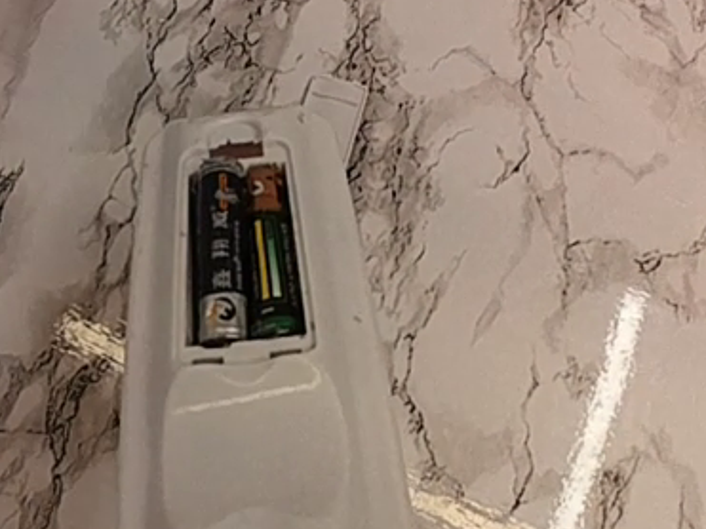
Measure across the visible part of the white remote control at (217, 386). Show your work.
Real size ≈ 4.6 cm
Edge pixels: (124, 389), (388, 383)
Size in pixels = sqrt((388 - 124)^2 + (389 - 383)^2) = 264 px
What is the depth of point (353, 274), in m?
0.121
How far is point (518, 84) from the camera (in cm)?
26.0
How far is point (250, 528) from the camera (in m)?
0.088
